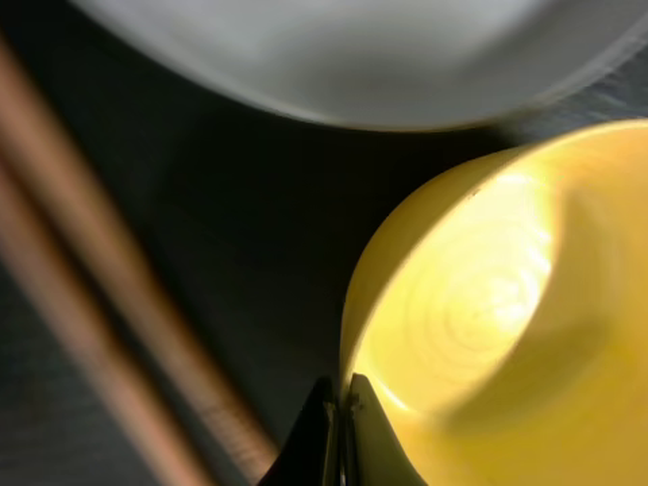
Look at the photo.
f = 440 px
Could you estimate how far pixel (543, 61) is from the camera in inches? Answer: Pixel (543, 61) lies at roughly 4.7 inches from the camera.
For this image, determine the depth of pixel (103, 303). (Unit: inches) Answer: From the viewpoint of this photo, pixel (103, 303) is 4.5 inches away.
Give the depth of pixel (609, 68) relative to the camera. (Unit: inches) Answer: The picture puts pixel (609, 68) at a depth of 4.8 inches.
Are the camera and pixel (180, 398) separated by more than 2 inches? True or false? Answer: True
